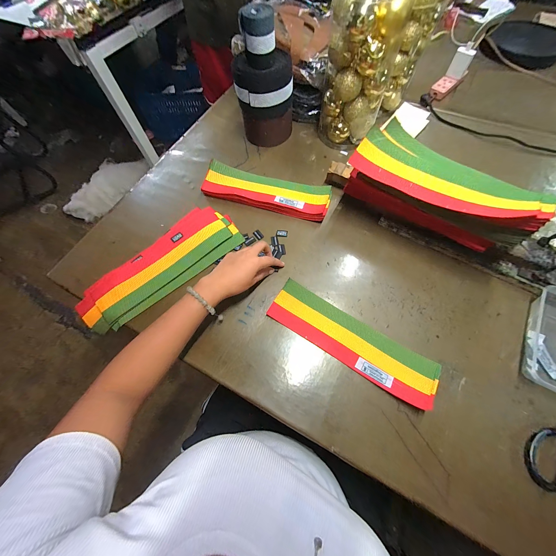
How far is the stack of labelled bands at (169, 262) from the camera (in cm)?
48.2
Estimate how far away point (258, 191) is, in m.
0.519
